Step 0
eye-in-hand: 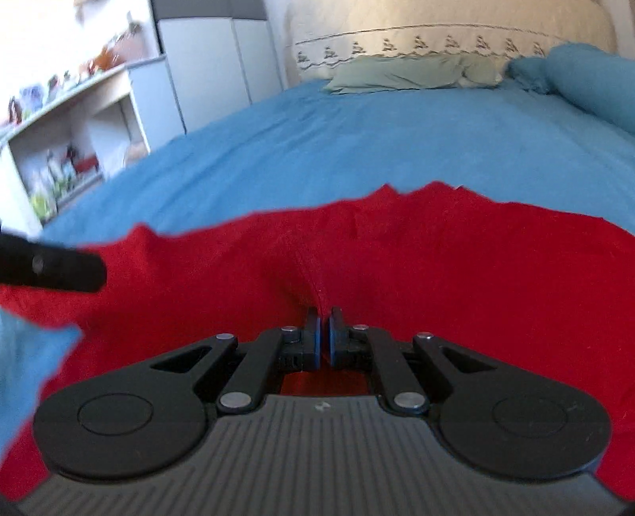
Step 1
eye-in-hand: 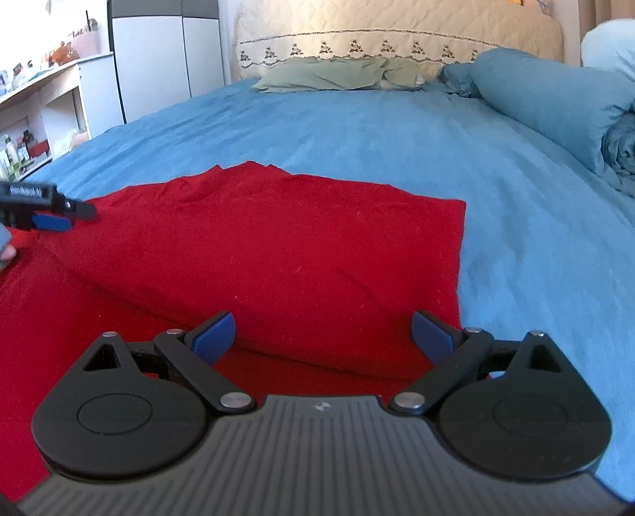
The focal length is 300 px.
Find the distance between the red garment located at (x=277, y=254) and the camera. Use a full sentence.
Seen from the camera, the red garment located at (x=277, y=254) lies at a depth of 0.174 meters.
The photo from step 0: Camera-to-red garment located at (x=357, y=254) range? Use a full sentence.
Along the camera's viewing axis, the red garment located at (x=357, y=254) is 0.175 meters out.
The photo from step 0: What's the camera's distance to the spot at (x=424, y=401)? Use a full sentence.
From the lens, the spot at (x=424, y=401) is about 0.055 meters away.
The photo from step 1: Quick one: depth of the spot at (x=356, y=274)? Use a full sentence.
The spot at (x=356, y=274) lies at roughly 0.151 meters from the camera.
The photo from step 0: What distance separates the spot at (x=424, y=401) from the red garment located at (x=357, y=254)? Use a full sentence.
The segment joining the spot at (x=424, y=401) and the red garment located at (x=357, y=254) has a length of 0.123 meters.
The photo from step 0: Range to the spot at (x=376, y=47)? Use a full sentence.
Measured from the camera, the spot at (x=376, y=47) is 1.203 meters away.
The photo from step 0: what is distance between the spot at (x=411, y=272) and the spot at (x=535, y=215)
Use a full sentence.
As the crow flies, the spot at (x=411, y=272) to the spot at (x=535, y=215) is 0.132 meters.
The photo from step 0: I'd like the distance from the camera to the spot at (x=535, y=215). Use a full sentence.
Measured from the camera, the spot at (x=535, y=215) is 0.191 meters away.
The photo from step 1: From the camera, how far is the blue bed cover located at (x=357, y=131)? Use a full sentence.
The blue bed cover located at (x=357, y=131) appears at a camera distance of 0.458 meters.
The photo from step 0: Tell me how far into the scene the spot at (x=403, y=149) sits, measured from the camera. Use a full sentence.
The camera sees the spot at (x=403, y=149) at a depth of 0.371 meters.
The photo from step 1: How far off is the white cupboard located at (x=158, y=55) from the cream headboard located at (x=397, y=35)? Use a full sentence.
Going straight from the cream headboard located at (x=397, y=35) to the white cupboard located at (x=158, y=55) covers 1.157 meters.
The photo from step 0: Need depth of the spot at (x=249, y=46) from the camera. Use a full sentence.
The distance from the camera to the spot at (x=249, y=46) is 1.257 meters.
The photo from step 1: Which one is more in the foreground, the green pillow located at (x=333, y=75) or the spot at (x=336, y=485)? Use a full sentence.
Of the green pillow located at (x=333, y=75) and the spot at (x=336, y=485), nearest the camera position is the spot at (x=336, y=485).
